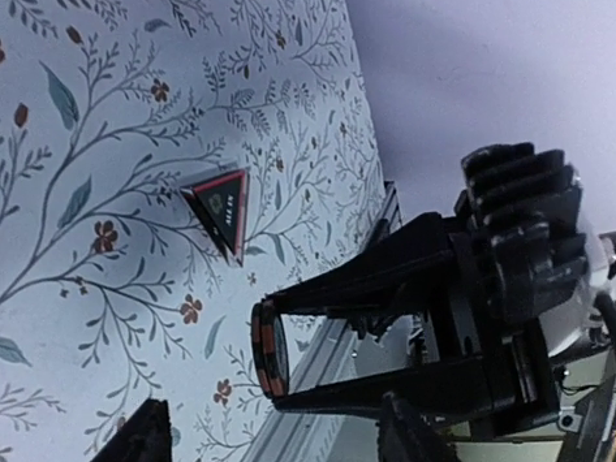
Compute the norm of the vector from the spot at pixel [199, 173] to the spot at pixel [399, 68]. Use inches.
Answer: around 19.1 inches
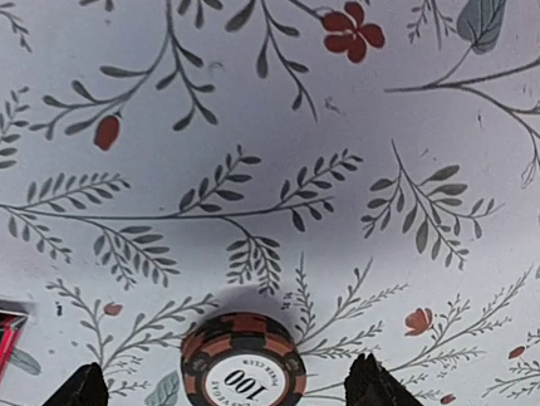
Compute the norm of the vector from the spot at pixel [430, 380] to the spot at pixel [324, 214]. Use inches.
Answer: around 3.5 inches
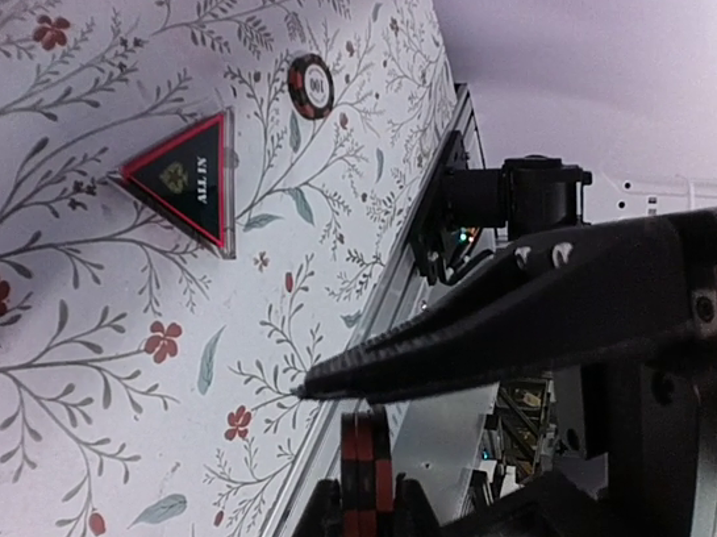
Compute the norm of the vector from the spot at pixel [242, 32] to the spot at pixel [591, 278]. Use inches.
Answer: around 7.7 inches
